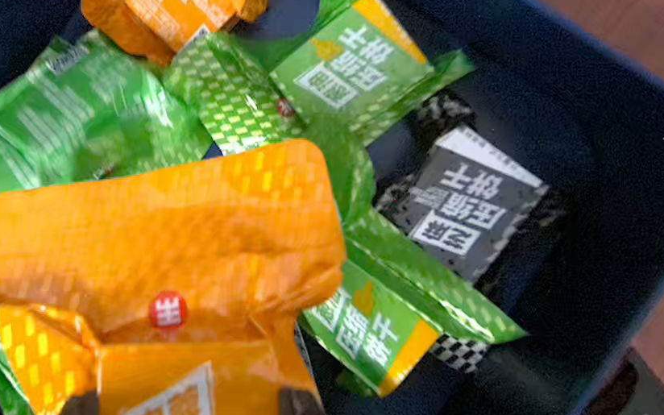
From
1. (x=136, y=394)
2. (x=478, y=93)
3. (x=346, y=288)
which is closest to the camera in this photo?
(x=136, y=394)

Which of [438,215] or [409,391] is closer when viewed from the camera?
[438,215]

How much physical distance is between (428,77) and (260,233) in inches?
3.92

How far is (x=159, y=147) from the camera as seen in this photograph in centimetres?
16.8

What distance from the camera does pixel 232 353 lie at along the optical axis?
3.57 inches

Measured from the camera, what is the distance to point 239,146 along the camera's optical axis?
0.533ft

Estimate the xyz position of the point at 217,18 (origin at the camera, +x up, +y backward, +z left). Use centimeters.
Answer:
(5.9, -17.1, 3.8)

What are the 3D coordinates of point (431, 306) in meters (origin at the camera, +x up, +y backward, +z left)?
(-0.025, -0.171, -0.025)

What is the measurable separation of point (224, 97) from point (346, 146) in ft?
0.129

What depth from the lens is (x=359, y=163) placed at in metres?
0.166

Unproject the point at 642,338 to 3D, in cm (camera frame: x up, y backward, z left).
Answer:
(-3.7, -21.6, -9.6)

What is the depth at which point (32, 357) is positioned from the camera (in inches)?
3.42

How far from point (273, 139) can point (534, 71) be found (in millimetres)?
86

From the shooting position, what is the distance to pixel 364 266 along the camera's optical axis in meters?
0.169

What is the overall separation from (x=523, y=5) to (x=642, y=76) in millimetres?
30

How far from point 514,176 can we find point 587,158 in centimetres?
3.8

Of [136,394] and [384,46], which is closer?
[136,394]

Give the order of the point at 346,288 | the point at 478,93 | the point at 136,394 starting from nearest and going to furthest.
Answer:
the point at 136,394 → the point at 346,288 → the point at 478,93

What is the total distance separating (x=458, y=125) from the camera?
0.185 m

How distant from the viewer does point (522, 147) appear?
204 millimetres

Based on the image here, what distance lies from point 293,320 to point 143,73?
0.326ft

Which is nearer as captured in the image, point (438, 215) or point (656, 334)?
point (438, 215)

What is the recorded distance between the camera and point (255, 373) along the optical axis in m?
0.091
